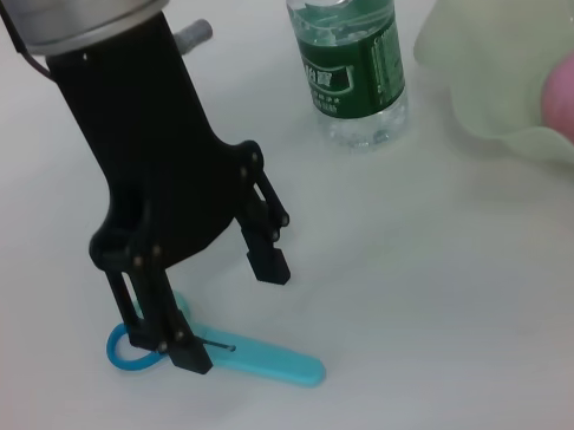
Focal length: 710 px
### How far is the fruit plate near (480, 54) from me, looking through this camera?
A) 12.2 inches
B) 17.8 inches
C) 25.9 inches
B) 17.8 inches

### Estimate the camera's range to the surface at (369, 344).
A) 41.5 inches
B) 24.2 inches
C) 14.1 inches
C) 14.1 inches

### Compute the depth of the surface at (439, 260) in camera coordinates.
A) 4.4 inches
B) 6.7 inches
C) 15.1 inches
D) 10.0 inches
C) 15.1 inches

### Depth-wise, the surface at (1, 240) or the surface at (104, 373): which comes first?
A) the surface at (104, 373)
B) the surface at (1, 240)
A) the surface at (104, 373)

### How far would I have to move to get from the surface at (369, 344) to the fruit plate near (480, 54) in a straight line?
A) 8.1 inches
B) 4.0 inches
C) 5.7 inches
A) 8.1 inches

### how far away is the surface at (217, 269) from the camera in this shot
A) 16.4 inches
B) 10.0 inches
A) 16.4 inches

